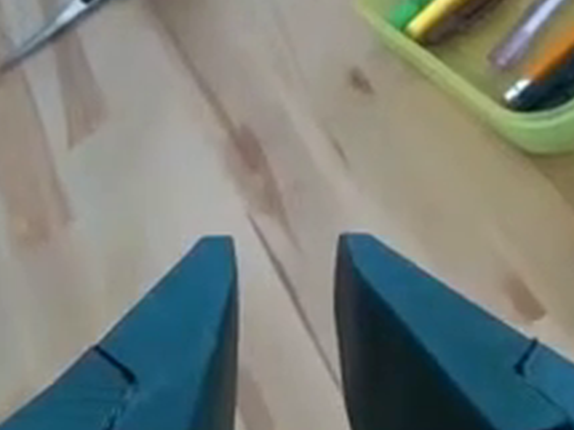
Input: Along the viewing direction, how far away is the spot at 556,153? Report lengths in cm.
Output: The spot at 556,153 sits about 38.0 cm away.
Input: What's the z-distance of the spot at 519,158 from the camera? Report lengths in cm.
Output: Roughly 38.7 cm from the viewpoint.
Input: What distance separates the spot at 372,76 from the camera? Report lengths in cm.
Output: 44.1 cm from the camera.
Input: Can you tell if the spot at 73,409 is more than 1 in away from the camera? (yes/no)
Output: Yes.
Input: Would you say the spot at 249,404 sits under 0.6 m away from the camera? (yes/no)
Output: Yes.
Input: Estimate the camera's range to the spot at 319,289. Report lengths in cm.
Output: 39.8 cm, roughly.
